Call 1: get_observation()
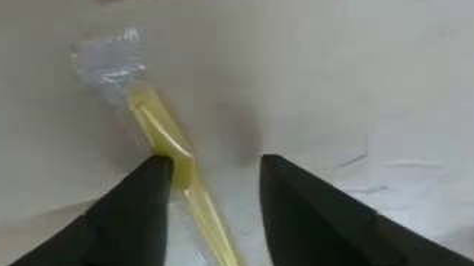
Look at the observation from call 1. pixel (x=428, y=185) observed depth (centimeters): 13
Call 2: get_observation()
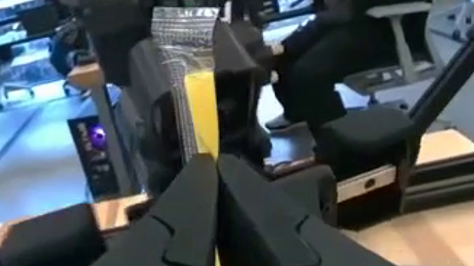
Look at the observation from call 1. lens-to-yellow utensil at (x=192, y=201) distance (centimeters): 11
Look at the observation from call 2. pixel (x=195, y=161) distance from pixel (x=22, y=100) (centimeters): 469
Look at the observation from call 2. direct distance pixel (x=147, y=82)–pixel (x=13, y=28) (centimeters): 423
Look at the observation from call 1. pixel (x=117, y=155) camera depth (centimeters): 10
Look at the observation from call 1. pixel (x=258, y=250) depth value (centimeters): 13
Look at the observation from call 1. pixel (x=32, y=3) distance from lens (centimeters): 8
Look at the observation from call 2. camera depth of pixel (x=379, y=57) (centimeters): 190
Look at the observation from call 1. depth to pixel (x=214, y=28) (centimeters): 9
